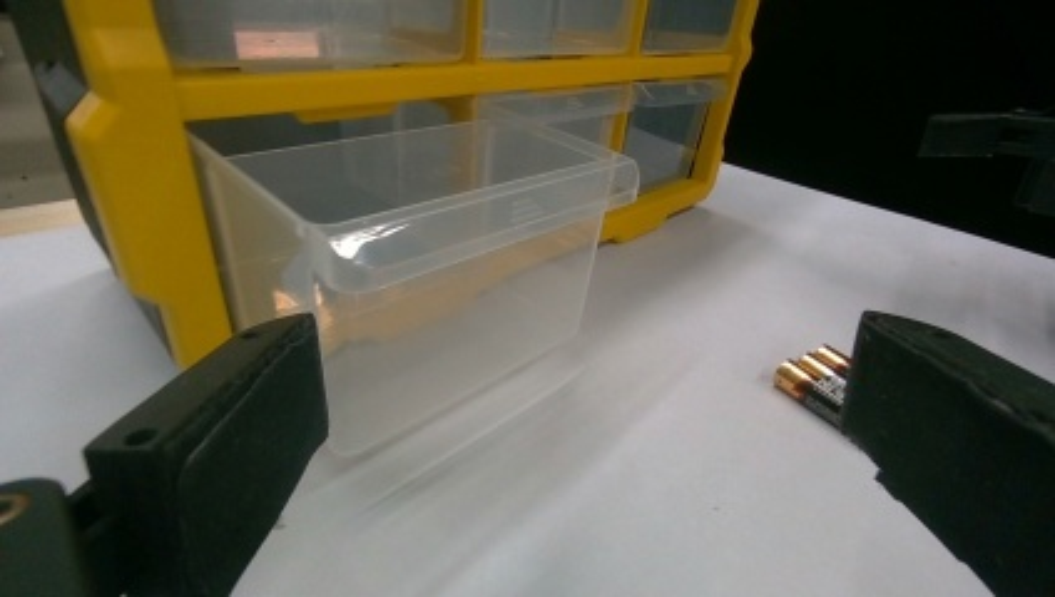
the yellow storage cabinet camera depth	15 cm
